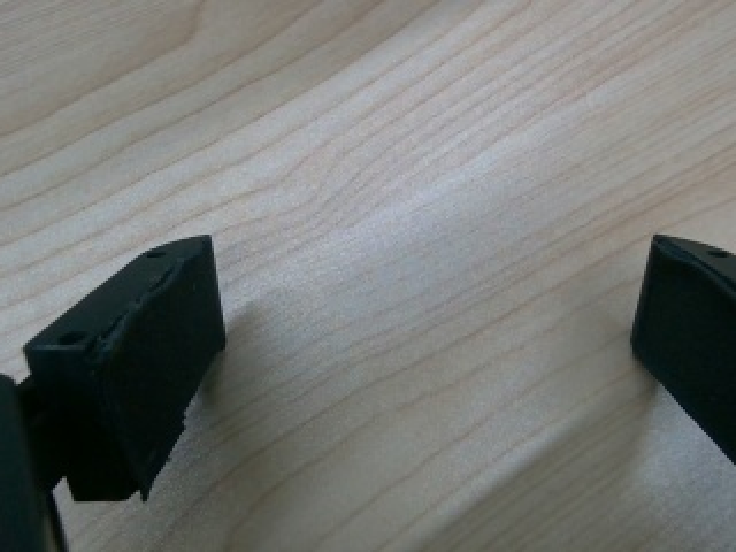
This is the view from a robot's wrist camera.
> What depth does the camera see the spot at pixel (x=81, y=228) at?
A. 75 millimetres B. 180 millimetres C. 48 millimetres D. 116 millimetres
D
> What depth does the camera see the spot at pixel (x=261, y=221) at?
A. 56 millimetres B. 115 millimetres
B
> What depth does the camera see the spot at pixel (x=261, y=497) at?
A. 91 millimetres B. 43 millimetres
A
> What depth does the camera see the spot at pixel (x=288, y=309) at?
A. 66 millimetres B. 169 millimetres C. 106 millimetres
C
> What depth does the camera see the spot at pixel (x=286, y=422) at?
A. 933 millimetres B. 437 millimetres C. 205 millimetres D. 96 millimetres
D
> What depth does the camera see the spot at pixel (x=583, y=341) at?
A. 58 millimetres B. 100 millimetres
B
